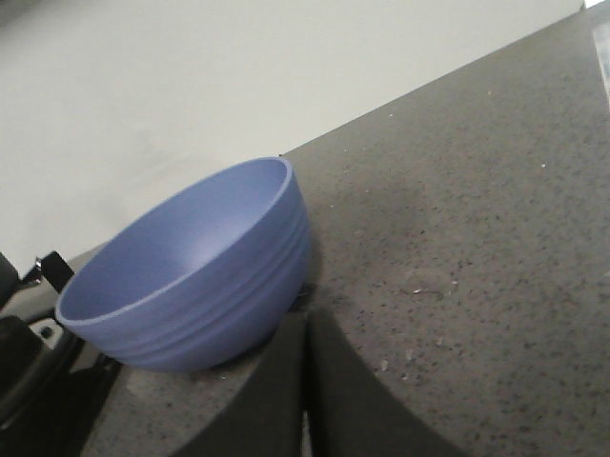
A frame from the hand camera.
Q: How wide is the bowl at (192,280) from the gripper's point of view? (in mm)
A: It's about 120 millimeters across.
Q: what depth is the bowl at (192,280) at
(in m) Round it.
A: Depth: 0.20 meters.
